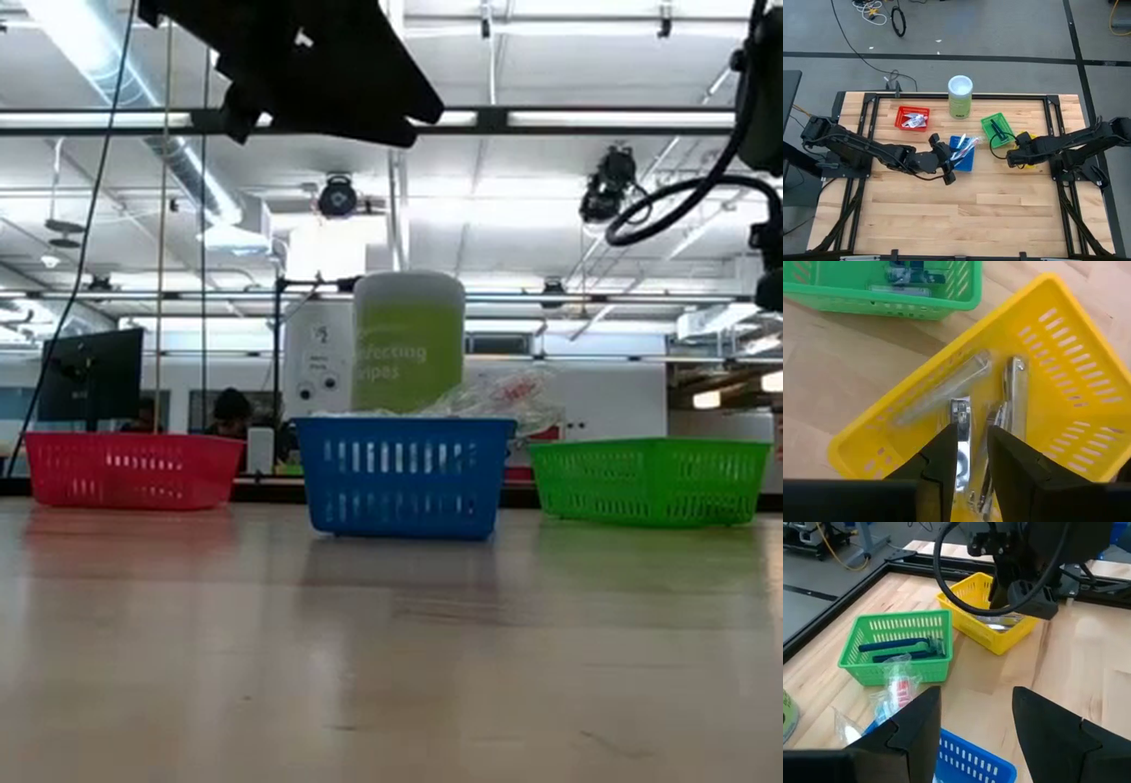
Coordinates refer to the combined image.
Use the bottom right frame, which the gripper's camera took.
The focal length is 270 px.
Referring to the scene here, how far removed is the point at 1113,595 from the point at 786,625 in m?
2.211

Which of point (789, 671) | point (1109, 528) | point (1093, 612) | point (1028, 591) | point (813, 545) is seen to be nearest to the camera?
point (1109, 528)

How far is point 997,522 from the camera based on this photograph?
287mm

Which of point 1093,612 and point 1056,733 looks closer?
point 1056,733

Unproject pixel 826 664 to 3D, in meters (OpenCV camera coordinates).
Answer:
(-0.214, 0.019, 0.430)

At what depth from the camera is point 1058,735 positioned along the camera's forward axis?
6.8 cm

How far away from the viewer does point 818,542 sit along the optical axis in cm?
268.7

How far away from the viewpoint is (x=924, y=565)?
24.32 inches

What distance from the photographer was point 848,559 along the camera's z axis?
272.0 cm

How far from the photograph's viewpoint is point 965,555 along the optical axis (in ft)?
2.170

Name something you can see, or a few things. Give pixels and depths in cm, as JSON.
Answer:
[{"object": "green basket", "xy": [867, 634], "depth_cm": 43.0}, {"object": "blue basket", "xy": [972, 767], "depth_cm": 27.5}]

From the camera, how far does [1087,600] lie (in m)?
0.504

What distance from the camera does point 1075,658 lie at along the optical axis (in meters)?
0.407

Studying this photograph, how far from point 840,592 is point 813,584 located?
356 mm

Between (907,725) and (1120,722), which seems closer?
(907,725)

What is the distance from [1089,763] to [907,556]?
669 millimetres

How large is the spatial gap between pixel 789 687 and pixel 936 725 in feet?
1.293

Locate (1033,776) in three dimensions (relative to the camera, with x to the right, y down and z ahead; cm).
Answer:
(2.5, 4.1, 8.7)
